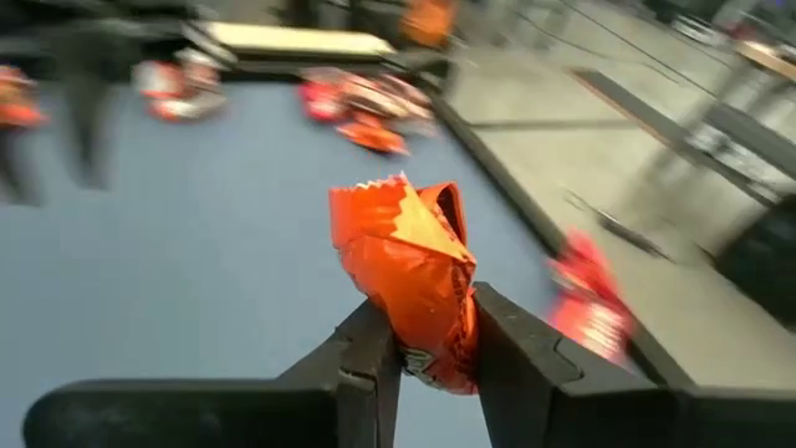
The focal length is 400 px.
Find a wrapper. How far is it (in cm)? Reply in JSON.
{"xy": [399, 230], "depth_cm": 8.0}
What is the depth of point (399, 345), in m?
0.08
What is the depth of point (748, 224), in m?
1.89
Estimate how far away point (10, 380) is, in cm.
24.8
